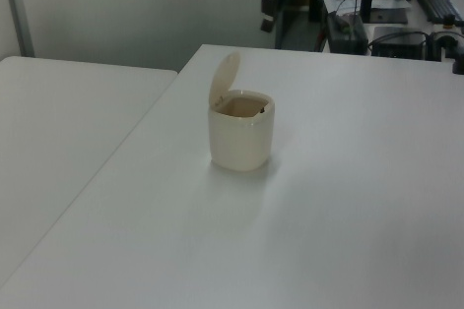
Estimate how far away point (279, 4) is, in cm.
108.3
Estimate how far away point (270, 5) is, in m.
1.054
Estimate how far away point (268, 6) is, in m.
1.061
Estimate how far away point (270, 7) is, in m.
1.061
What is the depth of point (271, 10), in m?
1.082
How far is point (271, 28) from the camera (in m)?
1.127
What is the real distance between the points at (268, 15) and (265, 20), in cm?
1.1
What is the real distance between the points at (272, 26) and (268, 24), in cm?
1.1
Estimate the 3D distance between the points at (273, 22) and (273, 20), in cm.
0.4
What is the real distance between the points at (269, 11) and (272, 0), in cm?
4.6
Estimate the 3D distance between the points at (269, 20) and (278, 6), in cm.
3.3
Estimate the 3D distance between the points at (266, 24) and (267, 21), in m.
0.006
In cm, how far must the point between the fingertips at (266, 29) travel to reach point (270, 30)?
1.2
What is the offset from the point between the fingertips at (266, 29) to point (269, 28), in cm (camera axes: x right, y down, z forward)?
0.3, 0.3, -1.7
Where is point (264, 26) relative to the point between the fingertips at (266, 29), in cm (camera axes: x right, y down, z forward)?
-0.6, -0.1, -1.7
